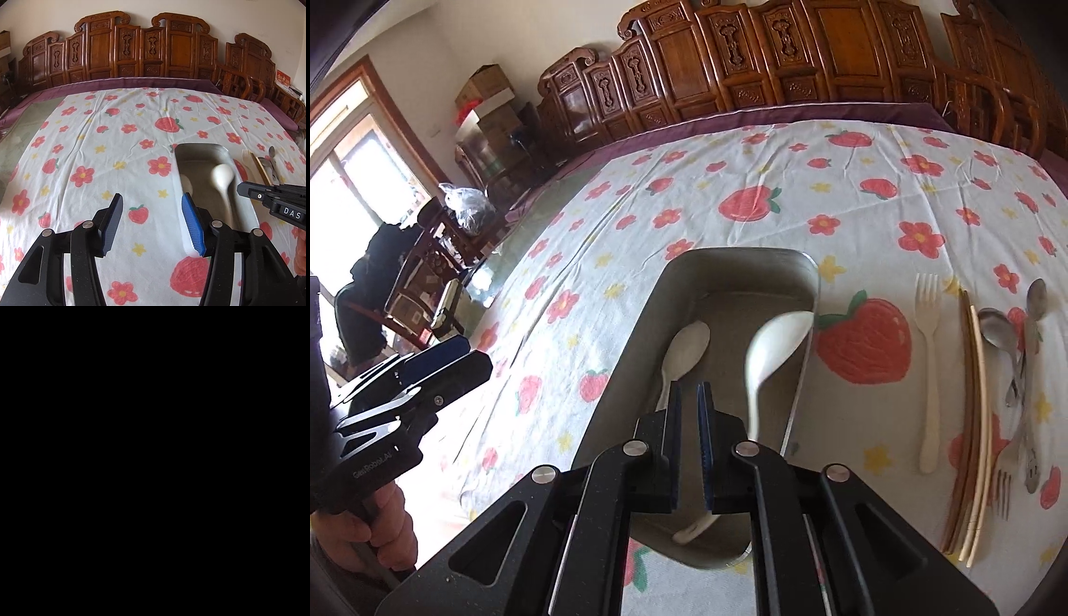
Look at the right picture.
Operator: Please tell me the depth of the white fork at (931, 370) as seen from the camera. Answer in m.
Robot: Roughly 0.154 metres.
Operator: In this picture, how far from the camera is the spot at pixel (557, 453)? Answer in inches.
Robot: 9.2 inches or so.
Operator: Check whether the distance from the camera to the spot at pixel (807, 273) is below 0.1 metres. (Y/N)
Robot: N.
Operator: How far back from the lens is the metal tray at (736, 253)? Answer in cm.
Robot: It's about 22.1 centimetres away.
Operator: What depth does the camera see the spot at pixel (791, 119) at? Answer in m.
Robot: Approximately 0.729 metres.
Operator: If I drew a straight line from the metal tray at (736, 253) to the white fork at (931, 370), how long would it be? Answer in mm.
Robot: They're about 176 millimetres apart.
